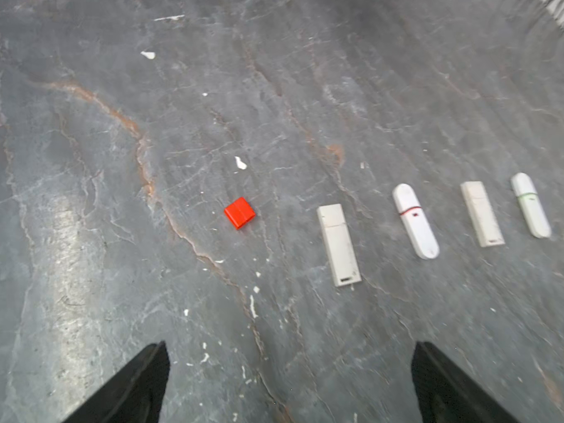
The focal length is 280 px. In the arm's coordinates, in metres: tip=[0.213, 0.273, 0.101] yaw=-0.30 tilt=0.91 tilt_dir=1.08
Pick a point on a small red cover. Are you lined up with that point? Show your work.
Small red cover: pixel (239, 212)
Spot straight below the gripper: (258, 344)
Error right in the image ≈ -0.019 m
Error up in the image ≈ 0.078 m
Image right, in the arm's axes = (cos(yaw), sin(yaw)) = (cos(-0.30), sin(-0.30)) = (0.955, -0.296)
Image up, in the arm's axes = (-sin(yaw), cos(yaw)) = (0.296, 0.955)
Move = error right × image right + error up × image up = -0.019 × (0.955, -0.296) + 0.078 × (0.296, 0.955) = (0.005, 0.080) m
New position = tip + move = (0.213, 0.273) + (0.005, 0.080) = (0.218, 0.353) m
Distance to move = √(0.005² + 0.080²) = 0.080 m
Lined up (within 0.02 m)? 0.080 ≥ 0.02, so no
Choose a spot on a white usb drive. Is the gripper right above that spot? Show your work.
White usb drive: pixel (524, 190)
Spot straight below the gripper: (258, 344)
Error right in the image ≈ 0.250 m
Error up in the image ≈ 0.125 m
Image right, in the arm's axes = (cos(yaw), sin(yaw)) = (cos(-0.30), sin(-0.30)) = (0.955, -0.296)
Image up, in the arm's axes = (-sin(yaw), cos(yaw)) = (0.296, 0.955)
Move = error right × image right + error up × image up = 0.250 × (0.955, -0.296) + 0.125 × (0.296, 0.955) = (0.276, 0.045) m
New position = tip + move = (0.213, 0.273) + (0.276, 0.045) = (0.489, 0.318) m
Distance to move = √(0.276² + 0.045²) = 0.280 m
Lined up (within 0.02 m)? 0.280 ≥ 0.02, so no
